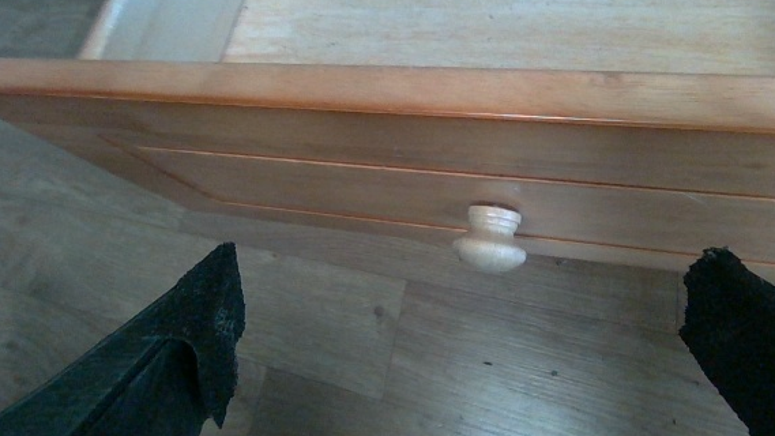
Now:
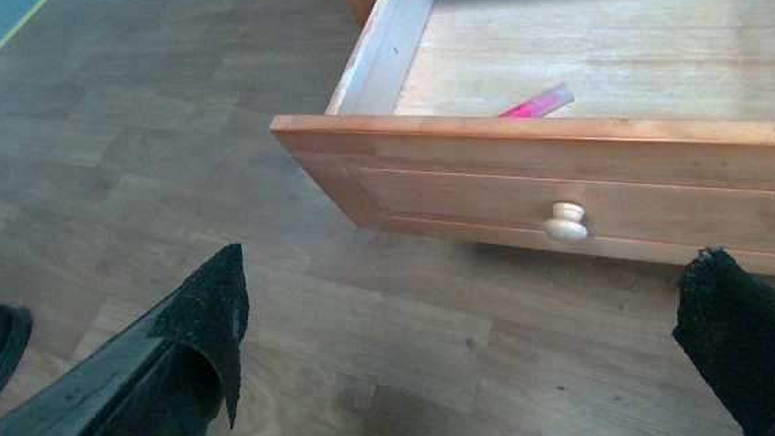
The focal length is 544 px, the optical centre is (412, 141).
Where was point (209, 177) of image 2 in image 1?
hidden
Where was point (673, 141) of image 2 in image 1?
[729, 125]
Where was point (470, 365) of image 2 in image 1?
[379, 339]
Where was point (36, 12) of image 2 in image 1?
out of view
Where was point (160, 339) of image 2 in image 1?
on the gripper
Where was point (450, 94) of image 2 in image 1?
[317, 4]
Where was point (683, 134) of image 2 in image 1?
[750, 109]
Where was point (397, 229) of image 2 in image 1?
[243, 216]
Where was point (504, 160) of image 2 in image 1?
[374, 145]
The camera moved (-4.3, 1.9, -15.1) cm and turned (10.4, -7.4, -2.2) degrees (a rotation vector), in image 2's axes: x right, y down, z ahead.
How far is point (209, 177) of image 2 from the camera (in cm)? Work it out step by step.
Match in image 1: hidden, so can't triangulate
Estimated depth ≈ 97.6 cm
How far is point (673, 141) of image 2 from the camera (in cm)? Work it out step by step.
Match in image 1: (729, 125)
Lens distortion: small
With the camera's turn undone = (729, 125) rotated by (-10.4, 7.4, 2.2) degrees = (835, 243)
Parallax in x = 835 - 673 = 162 px
Pixels from centre = 835 - 412 = 423 px
Depth = (focal length * move right - pixels from centre * move ahead) / parallax = (544 * (-4.3) - 423 * (-15.1)) / 162 = (-2339.2 - (-6387.3)) / 162 = 4048.1 / 162 = 25.0 cm
